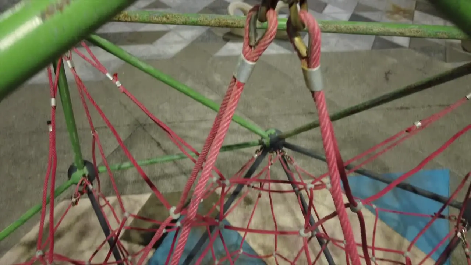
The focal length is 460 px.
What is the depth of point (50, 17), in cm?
104.5
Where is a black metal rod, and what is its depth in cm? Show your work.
Pixel: (378, 177)
Opposite edges: (284, 145), (460, 206)
Apparent span = sqrt((460 - 284)^2 + (206 - 145)^2) = 186 px
Physical span: about 94.0 cm
Distance from the camera = focal length * physical span / apparent span = 460 * 94.0 / 186 = 232.5 cm
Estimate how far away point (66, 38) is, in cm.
107.2
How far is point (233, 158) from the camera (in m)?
3.538
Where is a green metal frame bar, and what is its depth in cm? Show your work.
Pixel: (170, 81)
Opposite edges: (90, 36), (268, 137)
Apparent span = sqrt((268 - 90)^2 + (137 - 36)^2) = 205 px
Physical span: about 90.9 cm
Distance from the camera = focal length * physical span / apparent span = 460 * 90.9 / 205 = 204.0 cm
